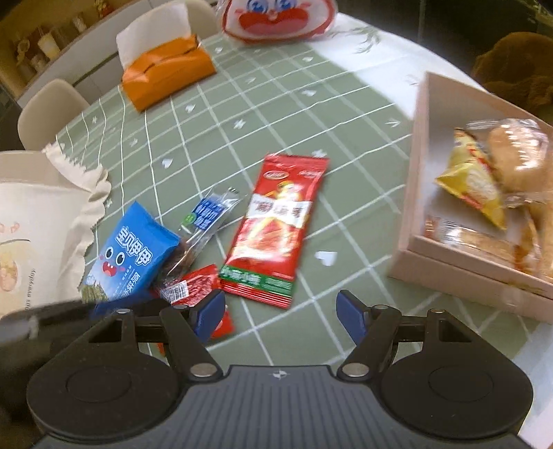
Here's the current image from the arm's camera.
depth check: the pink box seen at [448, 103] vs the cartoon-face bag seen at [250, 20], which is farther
The cartoon-face bag is farther.
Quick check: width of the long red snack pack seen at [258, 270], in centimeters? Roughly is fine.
The long red snack pack seen at [258, 270]: about 5 cm.
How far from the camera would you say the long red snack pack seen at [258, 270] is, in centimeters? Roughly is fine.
About 20 cm from the camera.
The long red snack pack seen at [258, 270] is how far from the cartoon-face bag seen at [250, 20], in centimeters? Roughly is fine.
About 43 cm, straight-line.
